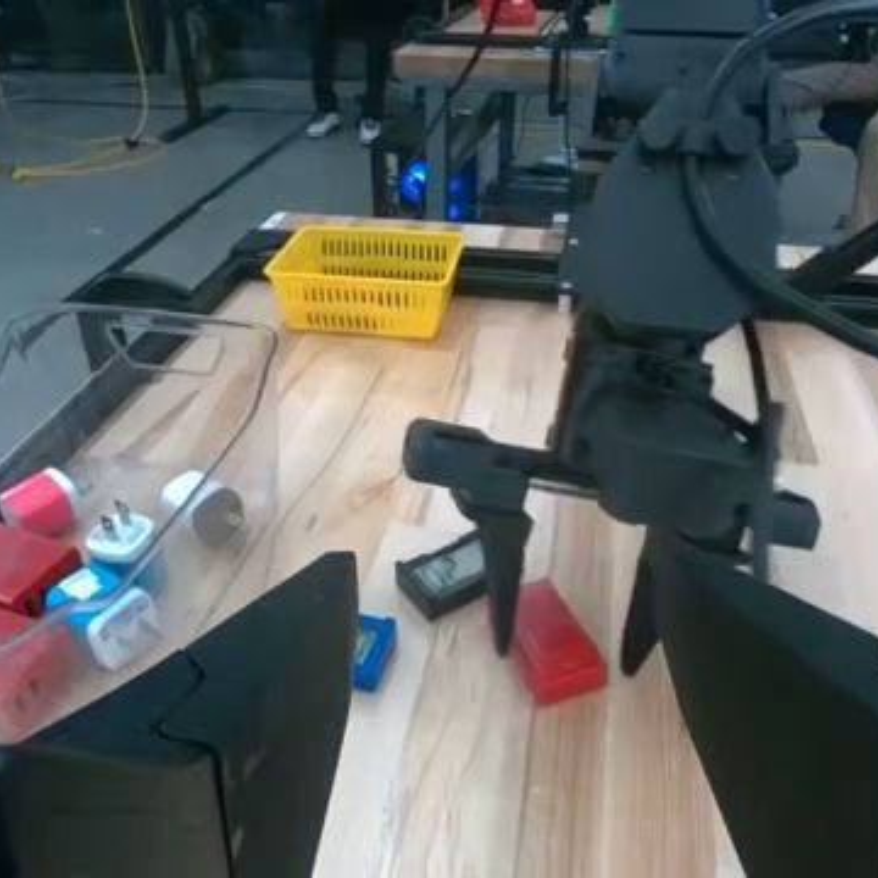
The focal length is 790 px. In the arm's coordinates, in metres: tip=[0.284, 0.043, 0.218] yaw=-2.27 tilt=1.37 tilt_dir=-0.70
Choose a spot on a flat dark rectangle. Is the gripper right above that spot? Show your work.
Flat dark rectangle: pixel (447, 579)
Going straight down, the gripper lands: below the image
Offset right in the image: about -0.013 m
Offset up in the image: about 0.238 m
Image right, in the arm's axes = (cos(yaw), sin(yaw)) = (cos(-2.27), sin(-2.27)) = (-0.644, -0.765)
Image up, in the arm's axes = (-sin(yaw), cos(yaw)) = (0.765, -0.644)
Move = offset right * image right + offset up * image up = -0.013 * (-0.644, -0.765) + 0.238 * (0.765, -0.644) = (0.190, -0.143) m
Goal = tip + move = (0.284, 0.043) + (0.190, -0.143) = (0.474, -0.100) m
Length of the move = sqrt(0.190^2 + (-0.143)^2) = 0.238 m
Lined up (within 0.02 m)? 0.238 >= 0.02, so no
